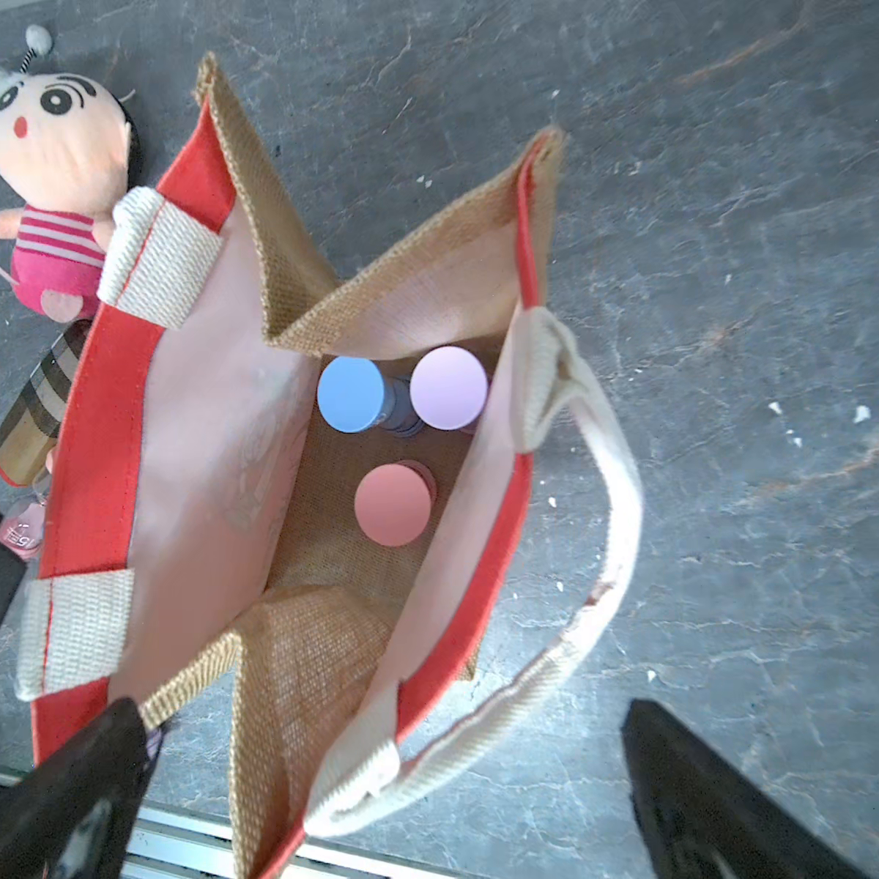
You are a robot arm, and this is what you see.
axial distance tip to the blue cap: 203 millimetres
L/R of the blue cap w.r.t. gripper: Left
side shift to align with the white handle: 2 millimetres to the left
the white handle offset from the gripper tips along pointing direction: 28 millimetres
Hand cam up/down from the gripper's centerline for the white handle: Down
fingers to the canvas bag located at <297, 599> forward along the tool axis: 105 millimetres
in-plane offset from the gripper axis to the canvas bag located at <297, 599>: 45 millimetres to the left; 70 millimetres down
